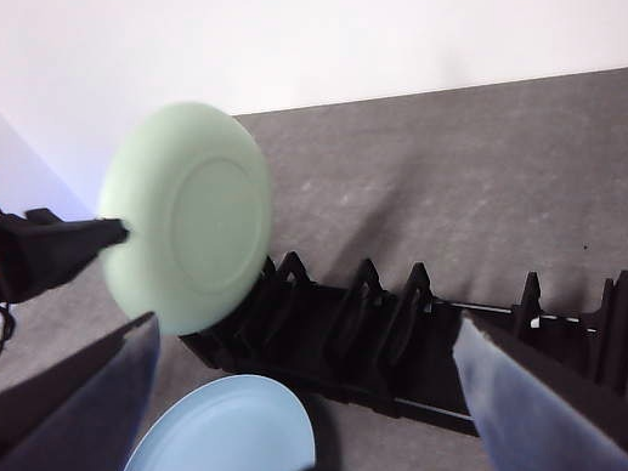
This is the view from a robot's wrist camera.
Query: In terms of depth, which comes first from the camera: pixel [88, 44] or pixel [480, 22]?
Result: pixel [480, 22]
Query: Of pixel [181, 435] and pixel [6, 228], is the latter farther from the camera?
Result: no
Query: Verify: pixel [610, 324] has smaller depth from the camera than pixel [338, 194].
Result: yes
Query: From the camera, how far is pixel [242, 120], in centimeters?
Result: 101.8
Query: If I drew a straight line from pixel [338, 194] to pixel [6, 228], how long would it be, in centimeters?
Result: 45.1
